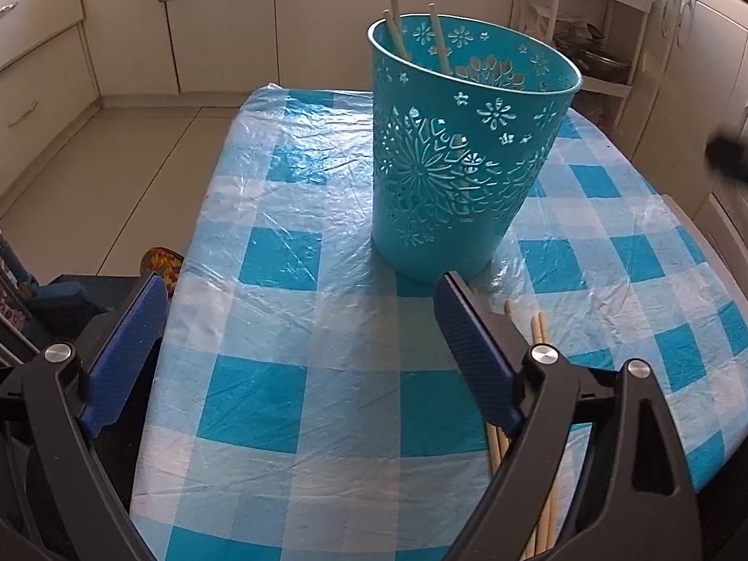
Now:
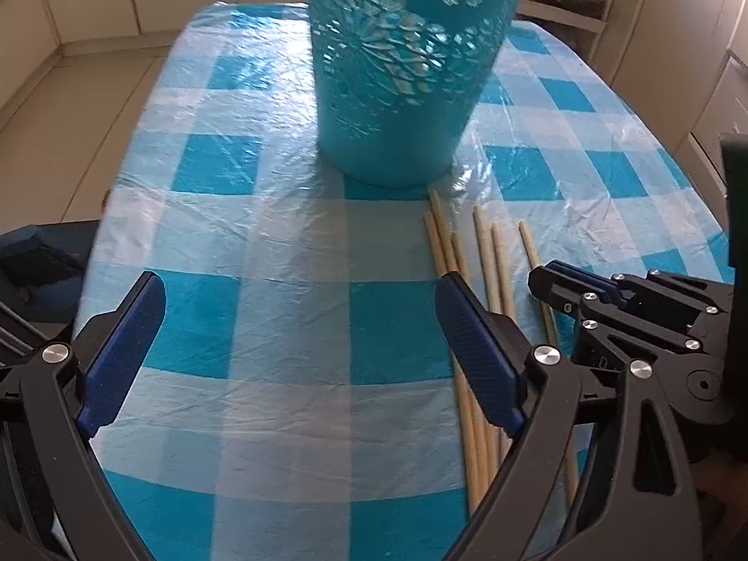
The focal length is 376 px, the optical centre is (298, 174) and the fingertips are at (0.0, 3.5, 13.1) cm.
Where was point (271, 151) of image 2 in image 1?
[330, 249]
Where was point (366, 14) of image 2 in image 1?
[434, 150]
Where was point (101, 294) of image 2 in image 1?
[175, 376]
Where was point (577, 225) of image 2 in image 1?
[598, 312]
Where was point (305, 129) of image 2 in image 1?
[360, 227]
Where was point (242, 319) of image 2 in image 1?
[308, 403]
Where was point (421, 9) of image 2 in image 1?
[482, 148]
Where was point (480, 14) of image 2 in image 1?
[529, 149]
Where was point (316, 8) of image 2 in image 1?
[387, 136]
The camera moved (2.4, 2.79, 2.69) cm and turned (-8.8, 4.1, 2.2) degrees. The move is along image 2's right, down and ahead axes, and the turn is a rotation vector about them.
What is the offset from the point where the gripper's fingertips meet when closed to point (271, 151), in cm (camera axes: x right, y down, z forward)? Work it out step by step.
Same point in image 1: (330, 249)
Lens distortion: small
Without the rotation = (330, 249) rotated by (8.8, -4.1, -2.2) degrees = (304, 189)
Parallax in y = 189 − 151 = 38 px
Pixels from centre = 189 − 174 = 15 px
Depth = (focal length × move down − pixels from centre × move ahead) ÷ parallax = (376 × 2.79 − 15 × 2.69) ÷ 38 = (1049.04 − 40.35) ÷ 38 = 1008.69 ÷ 38 = 26.5 cm
Right of the camera = (x − centre x) × depth ÷ focal length = (271 − 298) × 26.5 ÷ 376 = -1.9 cm
Down from the camera = (y − centre y) × depth ÷ focal length = (151 − 174) × 26.5 ÷ 376 = -1.6 cm
From the fingertips = (right, down, depth) − fingertips = (-1.9, -1.6, 26.5) − (0.0, 3.5, 13.1) = (-1.9, -5.1, 13.4) cm
Is that point where the fingertips would close? no
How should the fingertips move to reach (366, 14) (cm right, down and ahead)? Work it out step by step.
Same point in image 1: (434, 150)
Lens distortion: too large to triangulate
Depth by eye ≈ 15.3 cm
Right of the camera ≈ 3.0 cm
Down from the camera ≈ -7.0 cm
From the fingertips = (right, down, depth) − fingertips = (3.0, -7.0, 15.3) − (0.0, 3.5, 13.1) = (3.0, -10.5, 2.2) cm
Is that point where the fingertips would close? no
